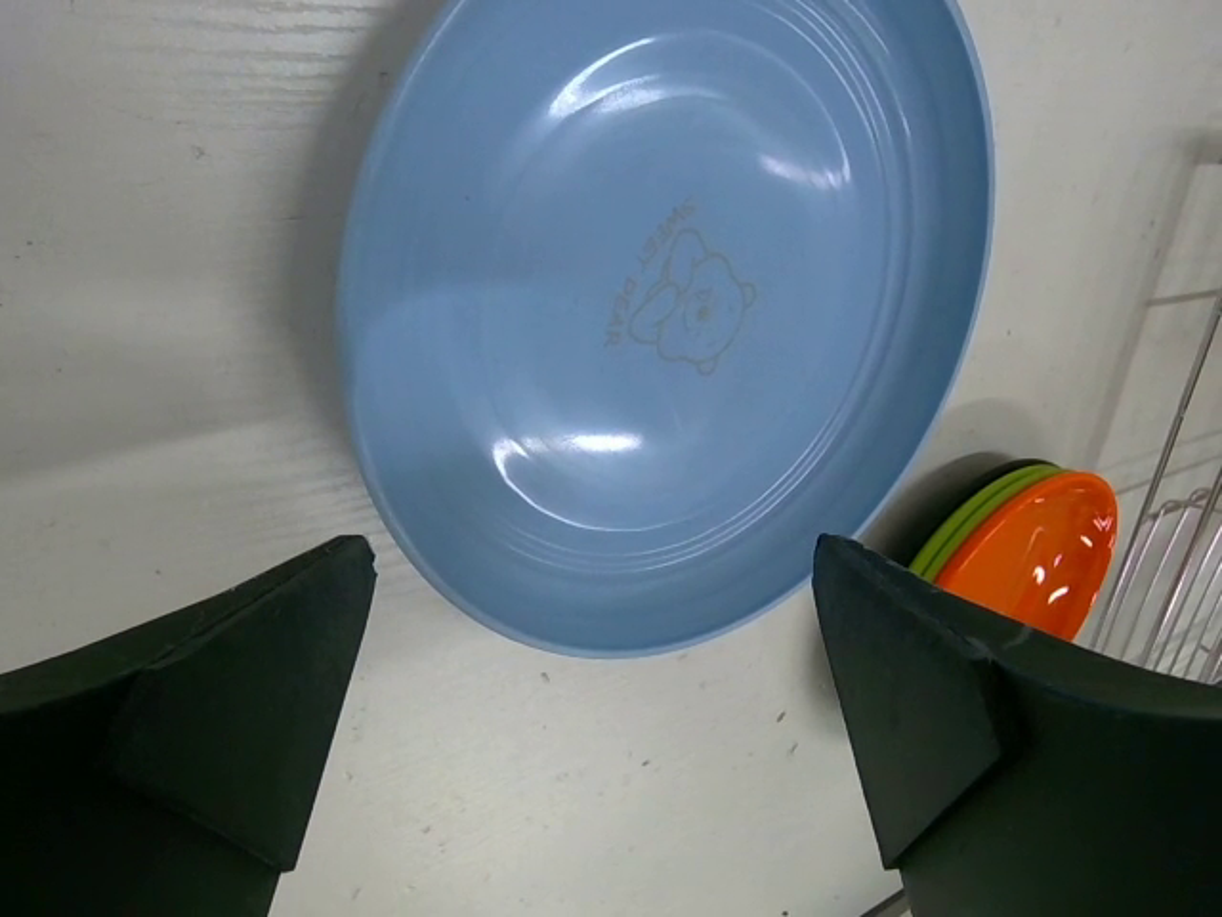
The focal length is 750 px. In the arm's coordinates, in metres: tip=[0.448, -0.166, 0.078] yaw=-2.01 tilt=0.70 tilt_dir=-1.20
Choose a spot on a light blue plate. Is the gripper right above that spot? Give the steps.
Light blue plate: at (669, 325)
Where the gripper would land: (479, 453)
Offset right in the image ≈ 0.060 m
Offset up in the image ≈ 0.027 m
Image right, in the arm's axes = (cos(yaw), sin(yaw)) = (cos(-2.01), sin(-2.01)) = (-0.425, -0.905)
Image up, in the arm's axes = (-sin(yaw), cos(yaw)) = (0.905, -0.425)
Move = offset right × image right + offset up × image up = 0.060 × (-0.425, -0.905) + 0.027 × (0.905, -0.425) = (-0.001, -0.066) m
New position = tip + move = (0.448, -0.166) + (-0.001, -0.066) = (0.447, -0.232) m
Distance to move = √((-0.001)² + (-0.066)²) = 0.066 m
Lined up (within 0.02 m)? 0.066 ≥ 0.02, so no
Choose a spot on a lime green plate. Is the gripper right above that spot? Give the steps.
Lime green plate: at (965, 526)
Where the gripper would land: (479, 453)
Offset right in the image ≈ 0.183 m
Offset up in the image ≈ -0.060 m
Image right, in the arm's axes = (cos(yaw), sin(yaw)) = (cos(-2.01), sin(-2.01)) = (-0.425, -0.905)
Image up, in the arm's axes = (-sin(yaw), cos(yaw)) = (0.905, -0.425)
Move = offset right × image right + offset up × image up = 0.183 × (-0.425, -0.905) + (-0.060) × (0.905, -0.425) = (-0.132, -0.140) m
New position = tip + move = (0.448, -0.166) + (-0.132, -0.140) = (0.316, -0.306) m
Distance to move = √((-0.132)² + (-0.140)²) = 0.192 m
Lined up (within 0.02 m)? 0.192 ≥ 0.02, so no
